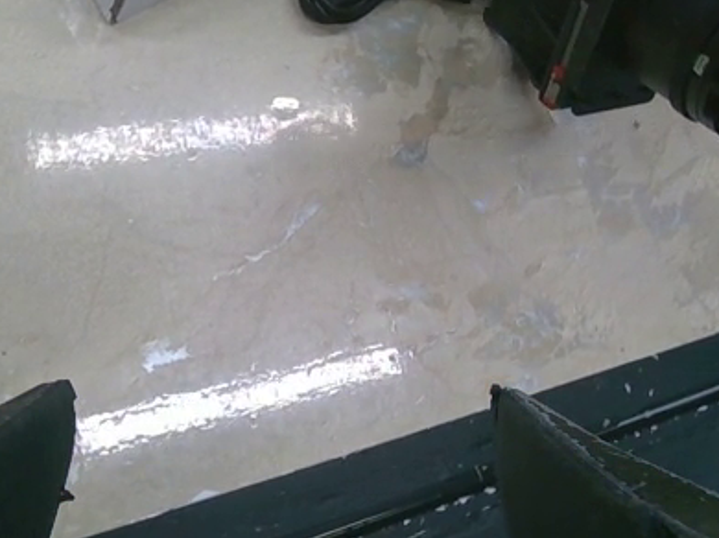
**Question:** need distance the spot at x=574, y=413 to the spot at x=297, y=80
In inches, please.
**Answer:** 9.6 inches

**Question:** need distance the spot at x=43, y=46 to the spot at x=325, y=338
In inches, please.
**Answer:** 7.1 inches

**Question:** need distance the spot at x=679, y=520 to the spot at x=98, y=347
In inches, please.
**Answer:** 10.6 inches

